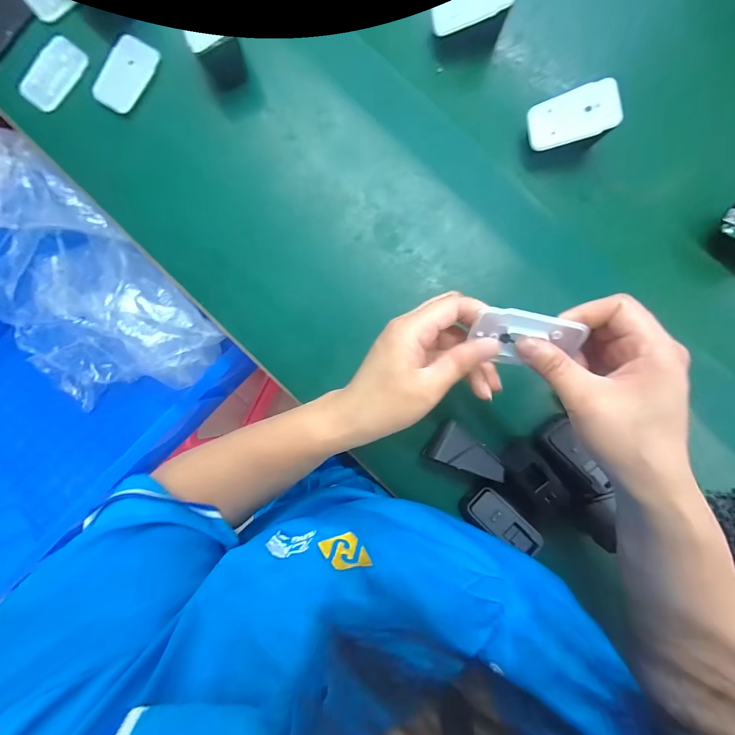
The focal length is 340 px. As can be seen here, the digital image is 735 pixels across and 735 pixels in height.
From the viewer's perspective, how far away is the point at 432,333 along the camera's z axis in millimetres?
212

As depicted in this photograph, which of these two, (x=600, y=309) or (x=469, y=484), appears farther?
(x=469, y=484)

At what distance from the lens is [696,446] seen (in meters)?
0.32

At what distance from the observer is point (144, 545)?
21.2cm

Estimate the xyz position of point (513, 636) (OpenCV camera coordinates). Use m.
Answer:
(0.078, 0.143, 0.181)

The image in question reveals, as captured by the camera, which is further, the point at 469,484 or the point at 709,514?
the point at 469,484

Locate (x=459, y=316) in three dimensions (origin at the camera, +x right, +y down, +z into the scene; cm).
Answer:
(5.8, -3.3, 21.7)

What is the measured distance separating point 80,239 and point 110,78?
0.699 feet

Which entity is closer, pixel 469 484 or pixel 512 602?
pixel 512 602

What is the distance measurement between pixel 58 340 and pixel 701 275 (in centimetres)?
81.3

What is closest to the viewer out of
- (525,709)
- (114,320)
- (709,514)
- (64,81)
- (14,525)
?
(525,709)

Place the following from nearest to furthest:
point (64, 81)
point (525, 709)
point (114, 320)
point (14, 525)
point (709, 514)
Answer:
point (525, 709) < point (709, 514) < point (114, 320) < point (64, 81) < point (14, 525)

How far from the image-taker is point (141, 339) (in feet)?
1.03

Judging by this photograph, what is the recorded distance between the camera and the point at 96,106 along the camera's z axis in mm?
341

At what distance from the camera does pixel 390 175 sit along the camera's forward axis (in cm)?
33.0

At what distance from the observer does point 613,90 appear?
286 millimetres

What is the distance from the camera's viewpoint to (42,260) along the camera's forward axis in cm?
44.3

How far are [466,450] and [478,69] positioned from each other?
0.38m

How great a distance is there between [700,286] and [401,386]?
34.3cm

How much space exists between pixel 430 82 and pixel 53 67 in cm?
37.1

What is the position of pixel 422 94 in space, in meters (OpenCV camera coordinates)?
(0.054, -0.266, 0.333)

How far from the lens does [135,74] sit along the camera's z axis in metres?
0.33

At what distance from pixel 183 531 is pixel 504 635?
20.7 cm
